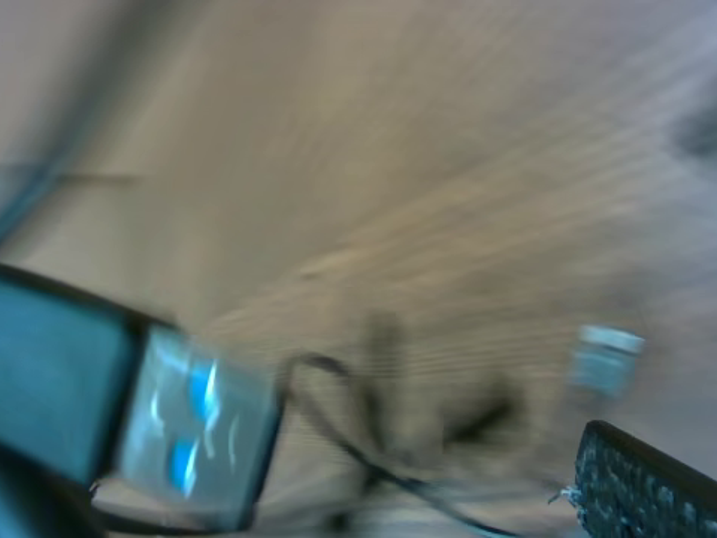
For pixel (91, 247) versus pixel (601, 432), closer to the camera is pixel (601, 432).
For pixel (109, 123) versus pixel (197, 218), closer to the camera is pixel (197, 218).
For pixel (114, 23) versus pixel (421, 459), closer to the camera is pixel (421, 459).
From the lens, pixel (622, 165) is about 194 mm away.
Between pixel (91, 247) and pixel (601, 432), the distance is 1080 mm.
